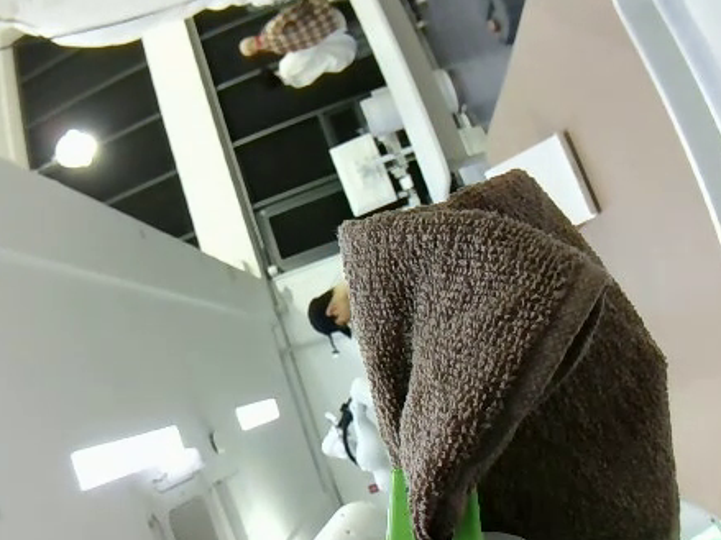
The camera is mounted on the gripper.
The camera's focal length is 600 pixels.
Looking through the camera, point [547, 504] is about 14.2cm away.
The brown cloth at [505, 361] appears at a camera distance of 11.6cm.
Point [657, 485] is at a depth of 14.0cm.
Of the two, point [401, 107] and point [230, 307], the one nearest the camera is point [401, 107].
